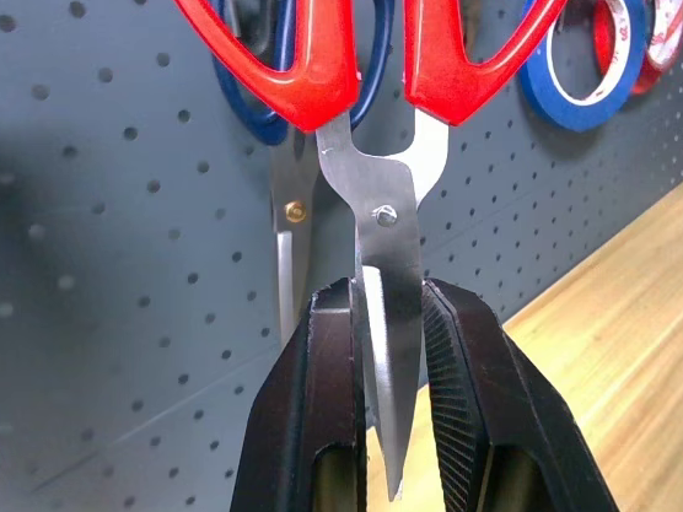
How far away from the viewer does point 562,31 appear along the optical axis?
13.45 inches

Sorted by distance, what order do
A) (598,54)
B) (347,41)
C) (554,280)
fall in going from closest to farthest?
(347,41) → (598,54) → (554,280)

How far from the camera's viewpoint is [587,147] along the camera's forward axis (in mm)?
408

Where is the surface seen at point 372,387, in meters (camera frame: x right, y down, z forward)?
(0.007, 0.030, 0.110)

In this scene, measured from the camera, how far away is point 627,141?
442 mm

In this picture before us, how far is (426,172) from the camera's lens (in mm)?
105

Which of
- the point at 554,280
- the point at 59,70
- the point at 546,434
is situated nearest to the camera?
the point at 546,434

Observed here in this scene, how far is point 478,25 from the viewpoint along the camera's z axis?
293 millimetres

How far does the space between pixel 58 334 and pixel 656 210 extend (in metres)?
0.53

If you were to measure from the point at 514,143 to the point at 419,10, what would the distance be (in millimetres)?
283

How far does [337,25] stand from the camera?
0.305 feet

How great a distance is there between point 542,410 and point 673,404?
0.30 m

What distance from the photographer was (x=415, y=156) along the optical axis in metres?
0.10

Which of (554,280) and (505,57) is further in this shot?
(554,280)

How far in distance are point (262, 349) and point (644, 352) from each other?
0.27m

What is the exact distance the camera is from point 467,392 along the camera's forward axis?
0.222 ft

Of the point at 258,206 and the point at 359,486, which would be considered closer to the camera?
the point at 359,486

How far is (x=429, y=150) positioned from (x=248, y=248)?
161 mm

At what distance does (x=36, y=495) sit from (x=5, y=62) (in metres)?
0.19

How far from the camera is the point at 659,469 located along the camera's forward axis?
0.27m

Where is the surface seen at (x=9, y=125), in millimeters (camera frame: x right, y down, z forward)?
(-125, -49, 179)

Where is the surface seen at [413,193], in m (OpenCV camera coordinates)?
(0.015, -0.014, 0.105)
